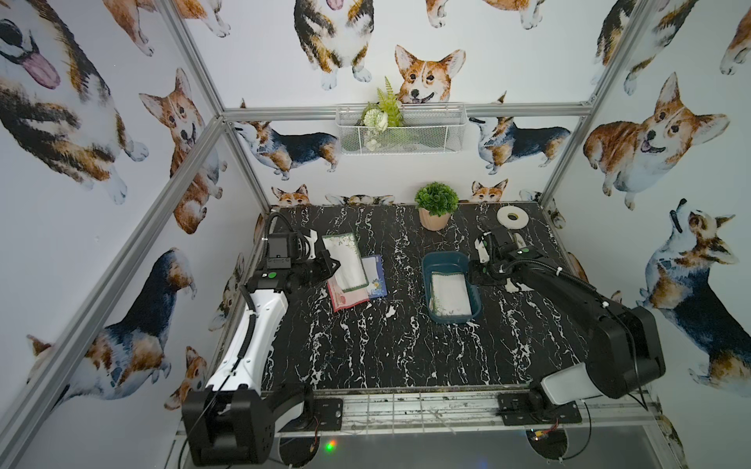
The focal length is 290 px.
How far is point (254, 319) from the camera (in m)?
0.485
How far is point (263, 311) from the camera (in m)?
0.505
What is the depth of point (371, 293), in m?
0.975
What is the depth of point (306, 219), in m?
1.197
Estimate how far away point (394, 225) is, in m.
1.177
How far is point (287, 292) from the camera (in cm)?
56.5
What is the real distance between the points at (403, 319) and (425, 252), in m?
0.275
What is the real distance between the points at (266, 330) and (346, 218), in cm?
74.6
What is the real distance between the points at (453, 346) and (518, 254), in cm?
38.4
